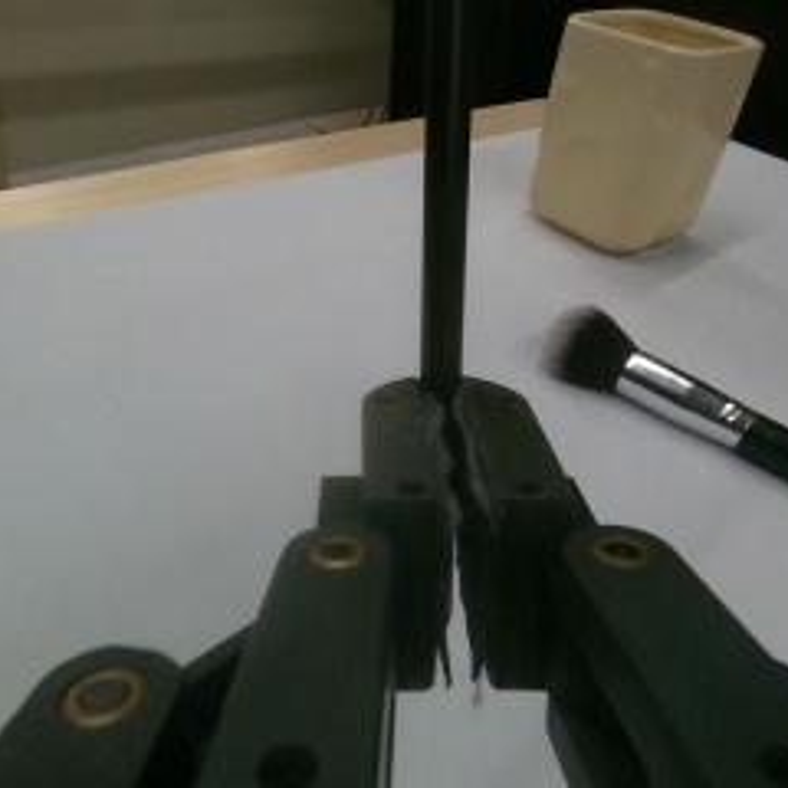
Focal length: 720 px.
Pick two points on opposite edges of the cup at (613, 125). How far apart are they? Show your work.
True size ≈ 9.6 cm
Endpoints: (547, 107), (721, 155)
Size in pixels = √((721 − 547)² + (155 − 107)²) = 180 px
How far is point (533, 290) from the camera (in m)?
0.36
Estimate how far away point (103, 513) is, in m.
0.23
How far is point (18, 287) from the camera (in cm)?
32.1
